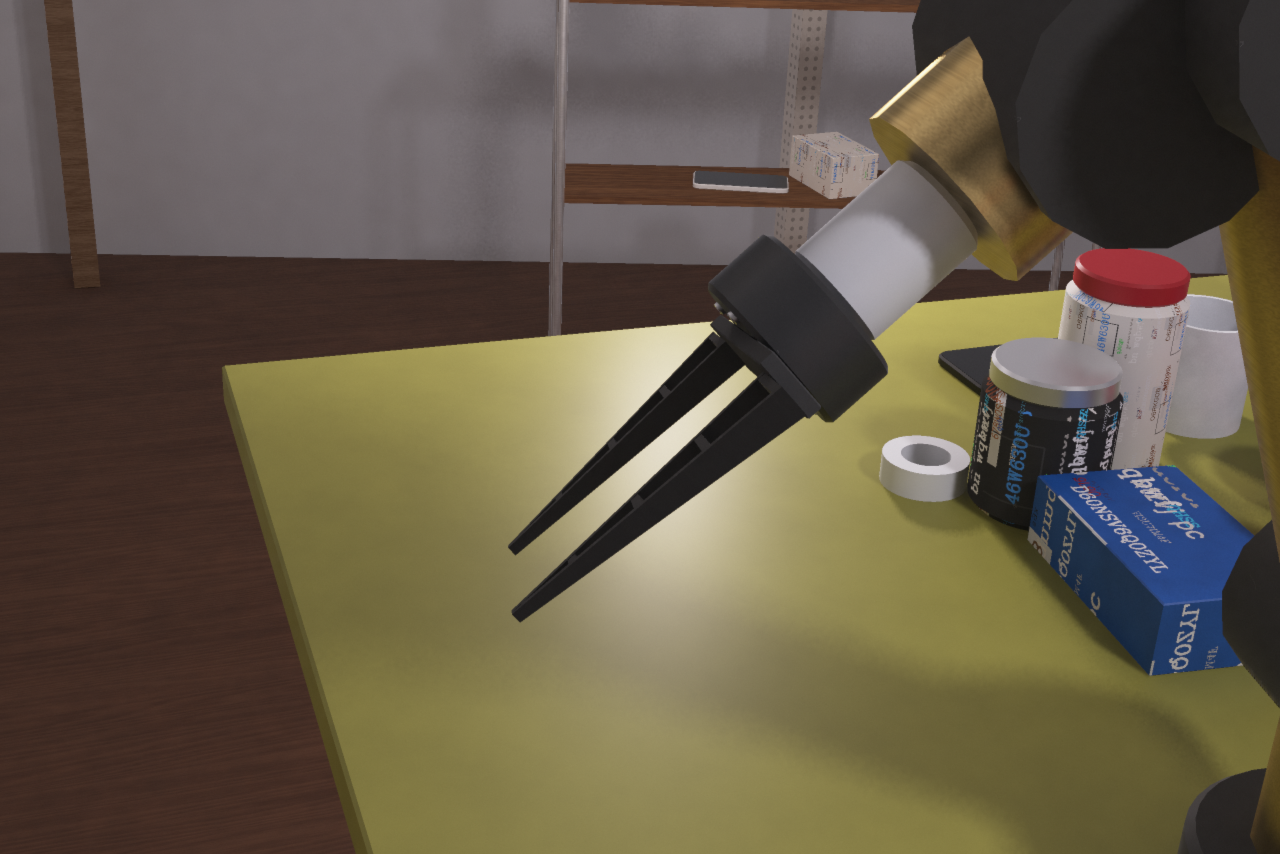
<question>The box at (x=1143, y=560) and pixel (x=30, y=197): which is further from the camera?</question>
<answer>pixel (x=30, y=197)</answer>
<question>What's the depth of pixel (x=656, y=101) in this frame, in cm?</question>
<answer>about 392.4 centimetres</answer>
<question>Please report the distance between the lens and the jar at (x=1041, y=422). Report lengths in cm.</question>
<answer>about 100.4 centimetres</answer>
<question>Guess how far pixel (x=976, y=477) is from the lens. Report lengths in cm.</question>
<answer>about 105.2 centimetres</answer>
<question>Please estimate how far the box at (x=1143, y=560) lies from the jar at (x=1041, y=422). Report lengths in cm.</question>
<answer>about 11.6 centimetres</answer>
